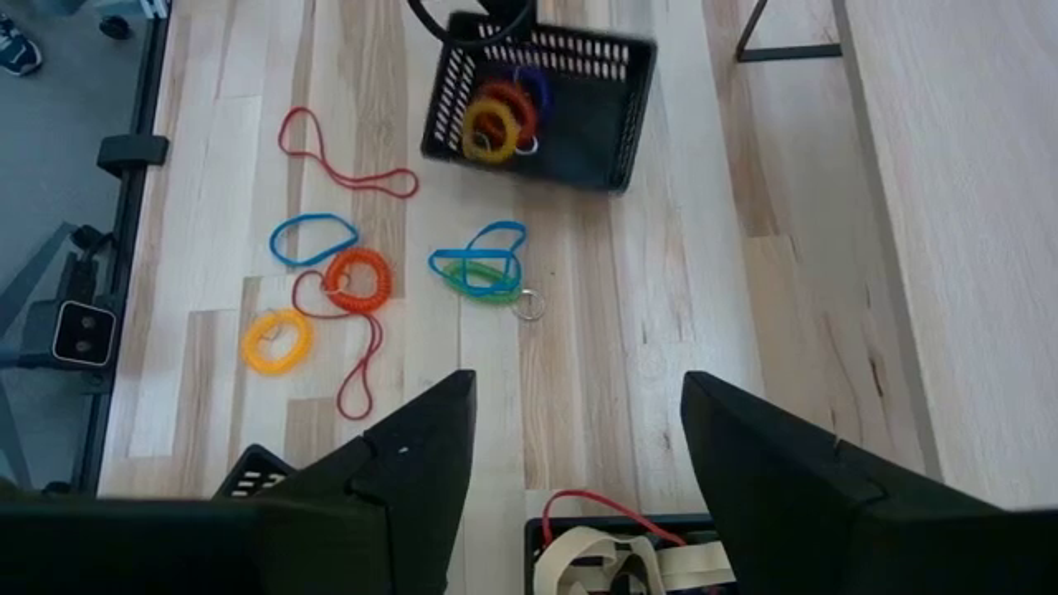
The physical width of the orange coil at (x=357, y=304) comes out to 54 mm.
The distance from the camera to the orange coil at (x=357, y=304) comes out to 414 mm.
